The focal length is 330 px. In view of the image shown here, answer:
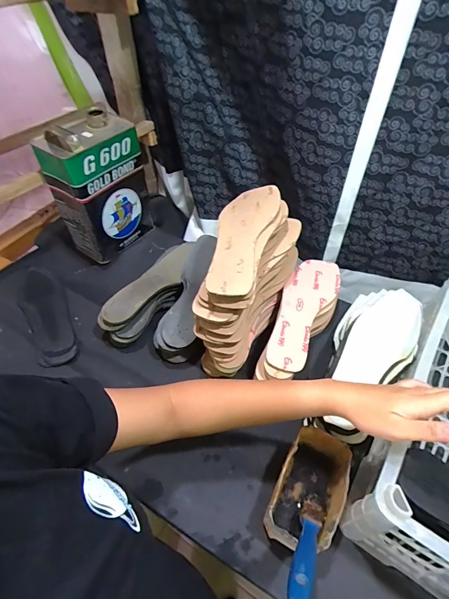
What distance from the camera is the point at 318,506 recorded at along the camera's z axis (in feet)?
1.311

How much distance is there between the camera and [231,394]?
0.369 m

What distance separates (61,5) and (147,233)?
0.487 metres

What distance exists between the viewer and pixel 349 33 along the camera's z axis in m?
0.492

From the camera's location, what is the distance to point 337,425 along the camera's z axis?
423 mm

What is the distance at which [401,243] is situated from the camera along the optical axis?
2.274 ft

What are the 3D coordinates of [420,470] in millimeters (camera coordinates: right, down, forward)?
(206, 180, 347)

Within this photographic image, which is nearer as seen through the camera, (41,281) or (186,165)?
(41,281)

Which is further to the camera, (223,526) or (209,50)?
(209,50)

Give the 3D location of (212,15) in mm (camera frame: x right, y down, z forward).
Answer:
(-22, -533, 619)

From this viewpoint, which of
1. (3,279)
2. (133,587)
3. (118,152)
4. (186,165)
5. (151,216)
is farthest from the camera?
(151,216)

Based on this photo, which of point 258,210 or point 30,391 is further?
point 258,210

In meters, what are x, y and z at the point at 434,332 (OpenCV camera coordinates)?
(0.279, 0.044, 0.437)

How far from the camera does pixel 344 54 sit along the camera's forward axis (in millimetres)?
510

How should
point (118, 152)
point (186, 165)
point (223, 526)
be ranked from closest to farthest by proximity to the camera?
point (223, 526) → point (118, 152) → point (186, 165)

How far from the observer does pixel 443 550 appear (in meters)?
0.289

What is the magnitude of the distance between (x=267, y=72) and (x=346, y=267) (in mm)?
430

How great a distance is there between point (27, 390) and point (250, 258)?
11.66 inches

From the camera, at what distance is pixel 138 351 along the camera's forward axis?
1.863 ft

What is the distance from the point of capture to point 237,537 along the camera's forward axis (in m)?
0.402

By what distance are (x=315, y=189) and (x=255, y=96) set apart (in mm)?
230

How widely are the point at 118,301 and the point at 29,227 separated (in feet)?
1.273

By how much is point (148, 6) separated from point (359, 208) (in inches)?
20.93
